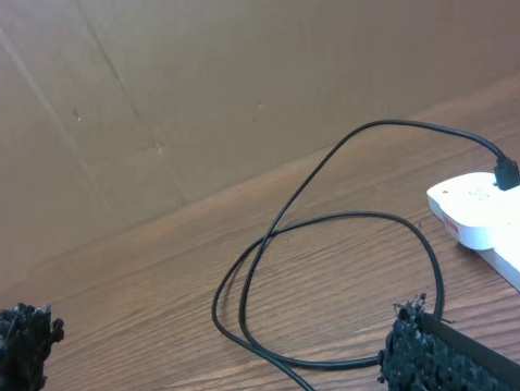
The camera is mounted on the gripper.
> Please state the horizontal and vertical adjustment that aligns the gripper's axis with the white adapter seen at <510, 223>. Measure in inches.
8.3 inches right / 2.2 inches down.
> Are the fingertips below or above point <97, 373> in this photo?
Above.
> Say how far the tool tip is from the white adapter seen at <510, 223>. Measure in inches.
10.6 inches.
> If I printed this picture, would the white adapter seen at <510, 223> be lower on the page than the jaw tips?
No.
